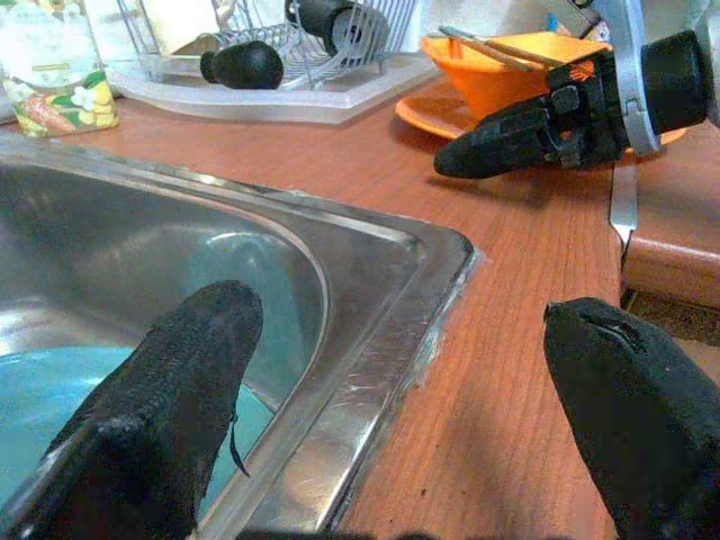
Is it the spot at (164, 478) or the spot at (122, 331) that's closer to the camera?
spot at (164, 478)

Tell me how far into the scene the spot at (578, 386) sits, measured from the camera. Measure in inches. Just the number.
3.3

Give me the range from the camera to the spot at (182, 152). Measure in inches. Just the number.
14.0

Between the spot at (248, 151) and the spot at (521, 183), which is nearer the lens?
spot at (521, 183)

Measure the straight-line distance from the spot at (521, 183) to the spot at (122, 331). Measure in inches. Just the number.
13.0

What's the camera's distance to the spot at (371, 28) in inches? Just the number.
21.7

